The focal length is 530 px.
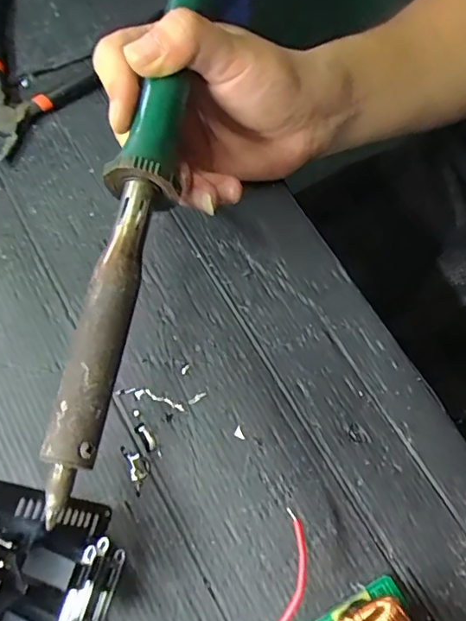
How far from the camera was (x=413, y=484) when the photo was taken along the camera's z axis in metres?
0.26

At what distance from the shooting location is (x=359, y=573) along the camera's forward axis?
0.800 ft

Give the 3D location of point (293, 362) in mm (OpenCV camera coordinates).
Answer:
(33, 28, 284)

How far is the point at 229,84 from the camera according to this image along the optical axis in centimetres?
25.7

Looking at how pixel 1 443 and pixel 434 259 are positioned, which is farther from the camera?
pixel 434 259

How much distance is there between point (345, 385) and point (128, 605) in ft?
0.50

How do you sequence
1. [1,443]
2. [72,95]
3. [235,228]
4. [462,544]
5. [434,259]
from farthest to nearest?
[434,259] > [72,95] > [235,228] > [1,443] > [462,544]

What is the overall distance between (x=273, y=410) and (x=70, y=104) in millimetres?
237

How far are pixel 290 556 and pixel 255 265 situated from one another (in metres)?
0.16

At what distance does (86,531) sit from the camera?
247mm

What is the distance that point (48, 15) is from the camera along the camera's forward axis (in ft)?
1.28

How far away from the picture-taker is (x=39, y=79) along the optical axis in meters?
0.37

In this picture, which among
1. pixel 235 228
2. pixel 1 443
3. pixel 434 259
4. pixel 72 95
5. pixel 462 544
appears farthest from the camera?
pixel 434 259

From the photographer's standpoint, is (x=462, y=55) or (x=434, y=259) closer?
(x=462, y=55)

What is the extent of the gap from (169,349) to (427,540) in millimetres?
162

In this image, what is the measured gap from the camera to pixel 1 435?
0.28 meters

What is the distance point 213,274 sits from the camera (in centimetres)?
30.6

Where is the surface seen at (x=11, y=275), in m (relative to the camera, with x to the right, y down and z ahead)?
(-0.128, -0.020, 0.312)

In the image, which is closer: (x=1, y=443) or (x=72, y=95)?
(x=1, y=443)

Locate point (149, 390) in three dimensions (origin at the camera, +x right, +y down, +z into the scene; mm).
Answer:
(-45, 43, 283)

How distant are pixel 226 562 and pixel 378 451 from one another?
0.306 ft

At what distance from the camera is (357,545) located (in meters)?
0.25

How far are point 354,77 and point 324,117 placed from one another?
0.095 ft
